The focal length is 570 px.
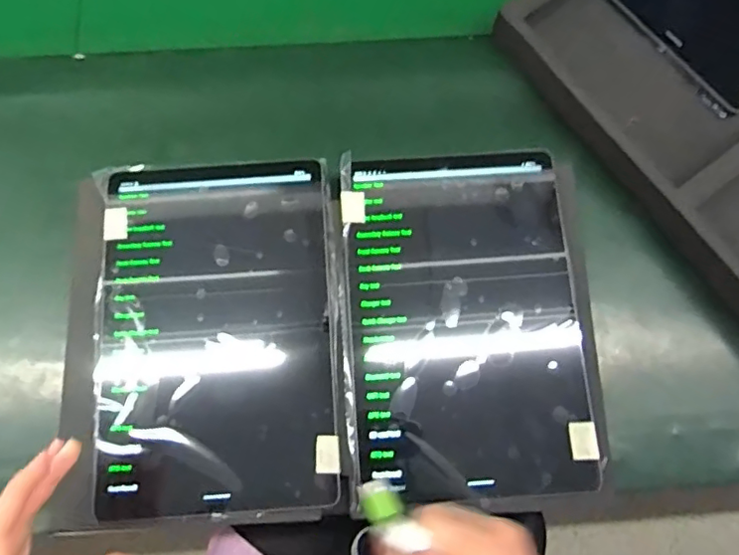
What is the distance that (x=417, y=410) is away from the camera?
0.402 m

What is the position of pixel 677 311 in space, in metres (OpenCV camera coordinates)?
(0.246, 0.027, 0.455)

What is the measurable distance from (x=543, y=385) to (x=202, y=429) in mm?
243

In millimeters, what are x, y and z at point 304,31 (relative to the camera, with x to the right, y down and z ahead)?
(-59, -224, 519)

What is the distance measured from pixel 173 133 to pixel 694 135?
1.408 ft

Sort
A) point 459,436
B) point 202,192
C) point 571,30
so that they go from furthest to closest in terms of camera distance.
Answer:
1. point 571,30
2. point 202,192
3. point 459,436

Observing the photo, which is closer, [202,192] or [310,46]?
[202,192]

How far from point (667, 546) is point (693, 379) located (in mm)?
881

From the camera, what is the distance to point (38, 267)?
0.451 meters

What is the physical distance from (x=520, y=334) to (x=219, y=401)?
22.0 cm

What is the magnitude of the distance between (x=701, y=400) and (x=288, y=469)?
1.029 ft

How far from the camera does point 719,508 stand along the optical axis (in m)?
1.159

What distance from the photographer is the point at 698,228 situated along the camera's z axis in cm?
44.6

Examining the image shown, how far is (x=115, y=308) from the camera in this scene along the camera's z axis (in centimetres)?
41.6

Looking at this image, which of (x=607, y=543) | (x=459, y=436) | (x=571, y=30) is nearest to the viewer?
(x=459, y=436)

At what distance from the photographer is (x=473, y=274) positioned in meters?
0.423

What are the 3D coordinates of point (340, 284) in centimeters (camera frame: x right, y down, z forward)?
(-2.2, 0.5, 42.0)

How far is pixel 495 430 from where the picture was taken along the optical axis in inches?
15.77

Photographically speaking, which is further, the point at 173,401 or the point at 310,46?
the point at 310,46

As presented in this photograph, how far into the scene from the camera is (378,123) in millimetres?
506

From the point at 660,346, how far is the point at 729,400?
0.062m

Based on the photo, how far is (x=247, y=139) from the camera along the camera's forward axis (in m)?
0.492

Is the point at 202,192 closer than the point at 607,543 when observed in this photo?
Yes
